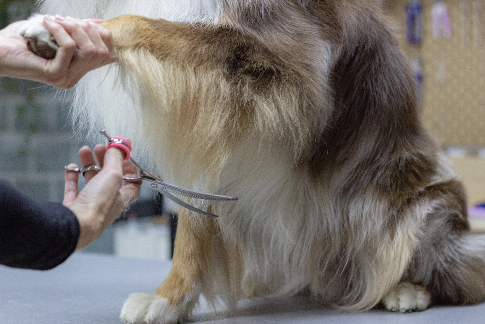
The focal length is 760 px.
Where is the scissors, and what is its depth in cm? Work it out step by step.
Position in the image: (154, 180)
Edge pixels: (64, 167), (237, 199)
Apparent span = sqrt((237 - 64)**2 + (199 - 167)**2) = 176 px
Real span ~ 17.5 cm
Distance from the camera = focal length * real span / apparent span = 760 * 17.5 / 176 = 75.6 cm
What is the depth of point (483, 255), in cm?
91.1
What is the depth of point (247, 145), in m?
0.820
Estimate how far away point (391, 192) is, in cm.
89.4
